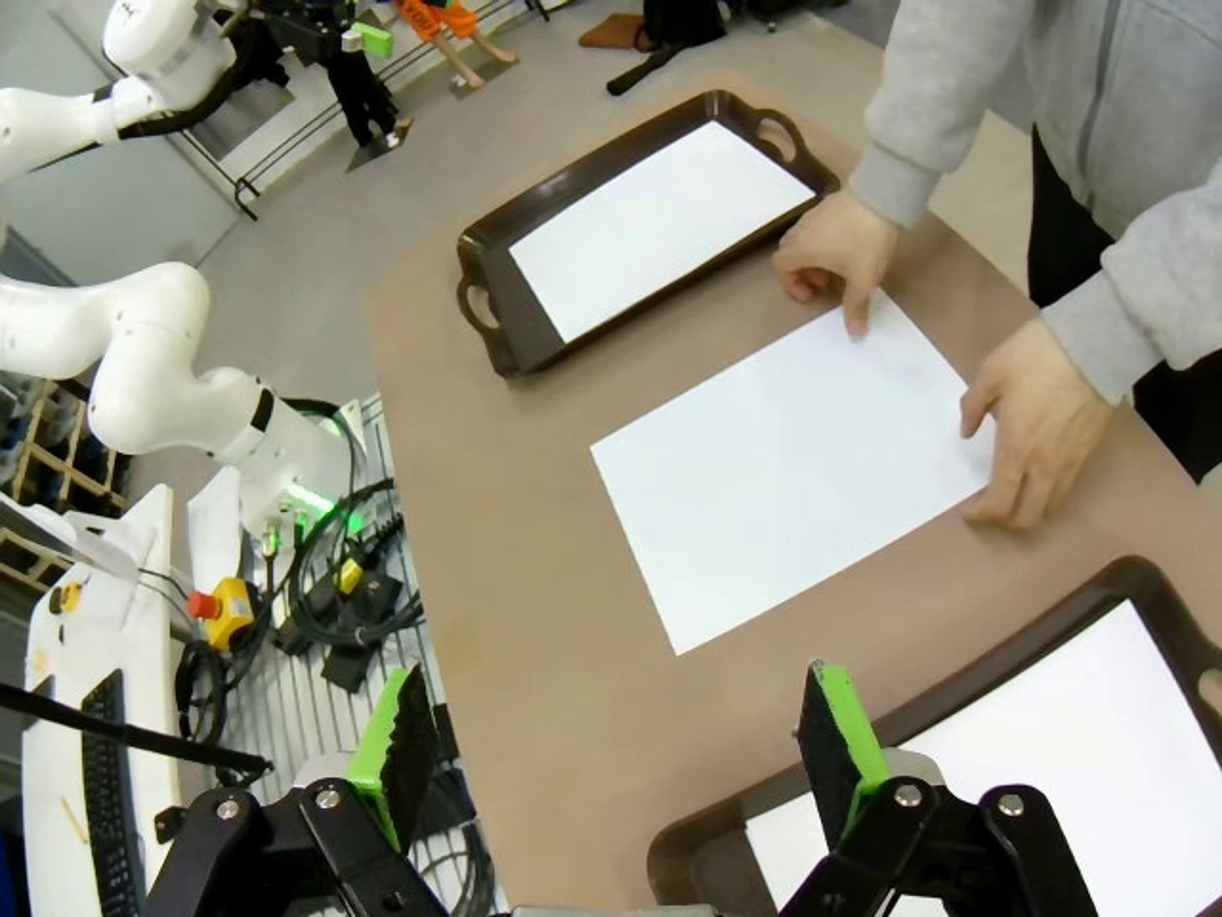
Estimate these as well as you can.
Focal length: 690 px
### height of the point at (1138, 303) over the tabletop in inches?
6.1

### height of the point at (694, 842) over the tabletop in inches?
0.6

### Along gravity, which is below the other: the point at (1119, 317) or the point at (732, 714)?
point at (732, 714)

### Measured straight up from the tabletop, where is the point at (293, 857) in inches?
15.4

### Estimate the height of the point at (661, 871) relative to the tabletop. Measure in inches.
1.0

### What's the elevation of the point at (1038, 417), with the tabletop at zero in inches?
3.6

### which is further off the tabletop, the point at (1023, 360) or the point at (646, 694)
point at (1023, 360)

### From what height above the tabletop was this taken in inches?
18.4

